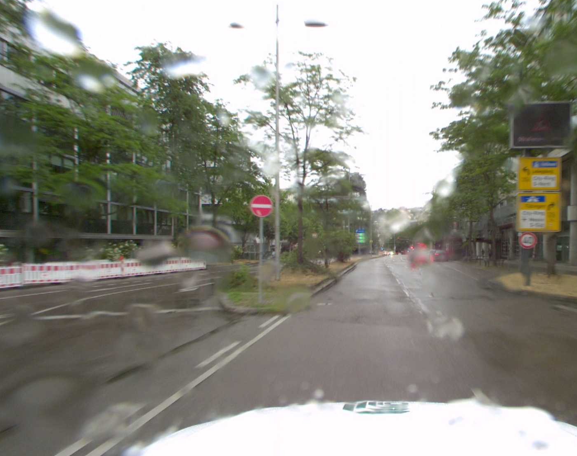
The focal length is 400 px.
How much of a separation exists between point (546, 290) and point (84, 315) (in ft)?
45.4

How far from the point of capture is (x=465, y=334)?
682 cm

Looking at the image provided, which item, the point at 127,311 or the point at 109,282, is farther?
the point at 109,282

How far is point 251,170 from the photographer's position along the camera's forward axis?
45.7 meters

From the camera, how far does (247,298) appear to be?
13.0 metres

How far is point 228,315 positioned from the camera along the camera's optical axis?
1107cm

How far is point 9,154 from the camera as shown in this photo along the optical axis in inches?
956

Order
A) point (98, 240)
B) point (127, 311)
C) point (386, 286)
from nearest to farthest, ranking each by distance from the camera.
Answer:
point (127, 311) → point (386, 286) → point (98, 240)

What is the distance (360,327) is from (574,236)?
96.7ft

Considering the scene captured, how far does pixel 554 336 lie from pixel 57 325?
10619 millimetres

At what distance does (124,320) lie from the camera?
10620 mm

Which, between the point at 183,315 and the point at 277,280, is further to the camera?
the point at 277,280

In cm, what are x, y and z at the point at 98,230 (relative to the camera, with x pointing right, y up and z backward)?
(-1620, -30, -3989)

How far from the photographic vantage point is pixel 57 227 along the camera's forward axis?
3526cm

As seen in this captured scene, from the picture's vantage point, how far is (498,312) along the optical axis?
8966 millimetres

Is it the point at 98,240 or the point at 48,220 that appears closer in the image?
the point at 48,220

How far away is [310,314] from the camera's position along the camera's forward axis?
1038 centimetres

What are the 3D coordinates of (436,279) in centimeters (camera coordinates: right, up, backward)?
(786, -272, -1999)

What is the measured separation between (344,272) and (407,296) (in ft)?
51.3

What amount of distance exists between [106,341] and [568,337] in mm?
8374

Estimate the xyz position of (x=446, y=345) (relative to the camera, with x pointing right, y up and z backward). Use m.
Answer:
(2.61, -1.91, -6.13)

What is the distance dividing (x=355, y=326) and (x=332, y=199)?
21.9 metres

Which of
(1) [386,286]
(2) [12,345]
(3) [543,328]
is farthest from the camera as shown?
(1) [386,286]
